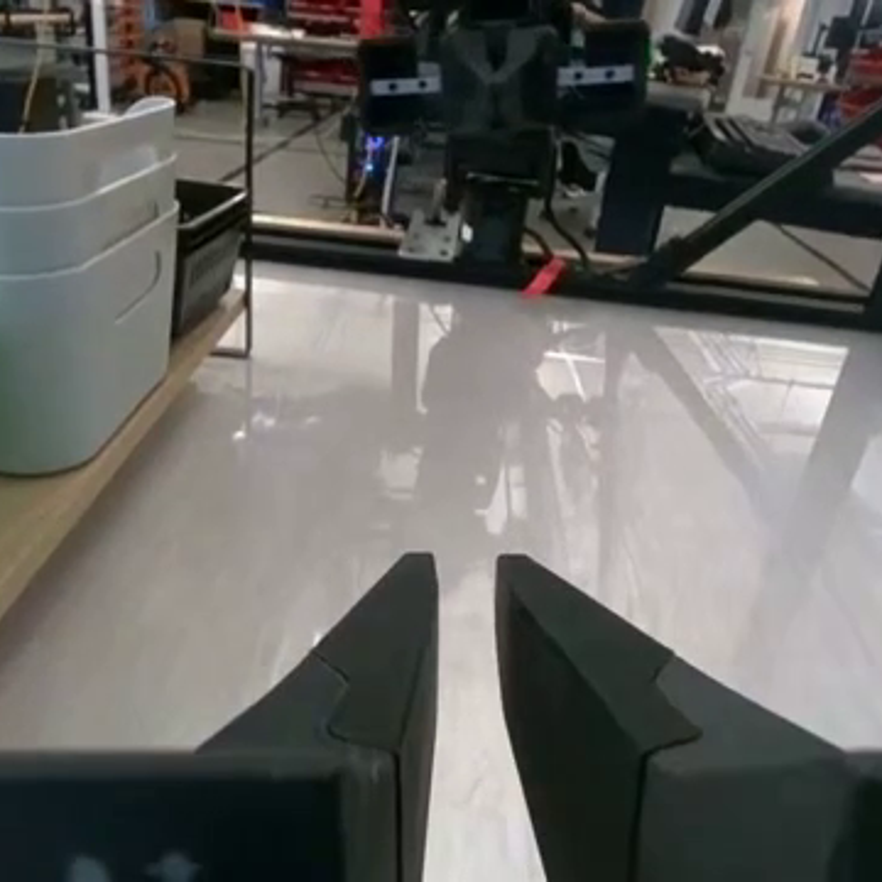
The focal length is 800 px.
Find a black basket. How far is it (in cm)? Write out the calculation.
Location: (202, 273)
Edge pixels: (209, 313), (213, 183)
Size in the image = sqrt((213 - 209)^2 + (313 - 183)^2) = 130 px
Real size ≈ 7.5 cm
Distance from the camera = focal length * real size / size in the image = 800 * 7.5 / 130 = 46.2 cm
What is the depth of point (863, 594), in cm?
30.5
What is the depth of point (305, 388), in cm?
41.1
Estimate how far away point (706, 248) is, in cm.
66.0
